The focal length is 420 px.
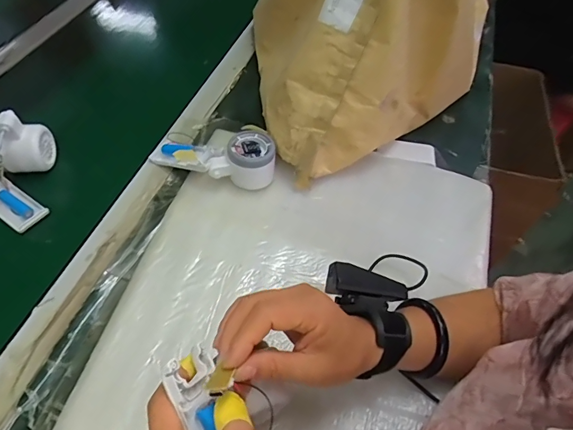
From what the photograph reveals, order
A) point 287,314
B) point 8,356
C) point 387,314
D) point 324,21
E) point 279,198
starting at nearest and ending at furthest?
point 287,314, point 387,314, point 8,356, point 324,21, point 279,198

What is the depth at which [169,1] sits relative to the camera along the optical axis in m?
1.235

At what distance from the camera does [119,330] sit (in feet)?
1.343

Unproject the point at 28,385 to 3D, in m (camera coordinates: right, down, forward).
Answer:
(-0.235, 0.155, 0.378)

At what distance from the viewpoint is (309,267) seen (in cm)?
46.6

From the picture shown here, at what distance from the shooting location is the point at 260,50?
67.5 cm

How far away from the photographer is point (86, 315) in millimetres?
422

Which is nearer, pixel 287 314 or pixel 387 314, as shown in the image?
pixel 287 314

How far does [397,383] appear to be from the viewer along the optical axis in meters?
0.396

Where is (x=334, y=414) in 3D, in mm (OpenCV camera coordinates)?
(44, 182, 379)

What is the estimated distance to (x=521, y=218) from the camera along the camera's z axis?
0.932 meters

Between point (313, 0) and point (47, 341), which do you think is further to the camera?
point (313, 0)

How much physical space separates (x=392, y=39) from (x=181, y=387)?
40.9cm

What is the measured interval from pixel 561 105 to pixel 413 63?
0.912 m

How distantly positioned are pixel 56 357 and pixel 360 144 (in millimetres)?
404

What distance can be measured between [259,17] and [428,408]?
1.979 feet

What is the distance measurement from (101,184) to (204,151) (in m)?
0.175

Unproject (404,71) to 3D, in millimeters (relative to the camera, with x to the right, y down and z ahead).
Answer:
(145, -176, 511)

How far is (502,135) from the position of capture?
131.7cm

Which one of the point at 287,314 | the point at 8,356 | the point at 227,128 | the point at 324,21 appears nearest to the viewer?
the point at 287,314

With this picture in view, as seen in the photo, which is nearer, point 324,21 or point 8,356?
point 8,356

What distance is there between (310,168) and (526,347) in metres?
0.308

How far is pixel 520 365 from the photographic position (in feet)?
0.912
